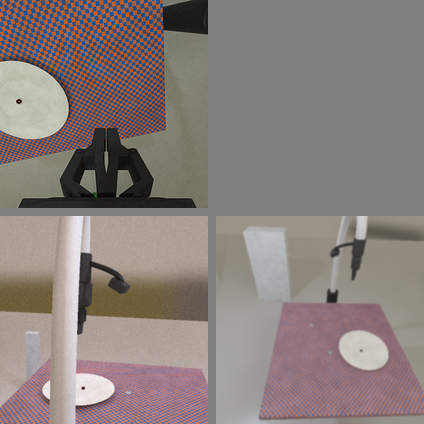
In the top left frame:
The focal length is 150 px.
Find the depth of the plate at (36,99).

Approximately 44.7cm.

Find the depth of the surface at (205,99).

Approximately 128.8cm.

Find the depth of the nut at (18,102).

Approximately 44.5cm.

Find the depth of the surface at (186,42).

Approximately 104.9cm.

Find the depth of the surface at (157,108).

Approximately 49.1cm.

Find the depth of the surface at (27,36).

Approximately 36.7cm.

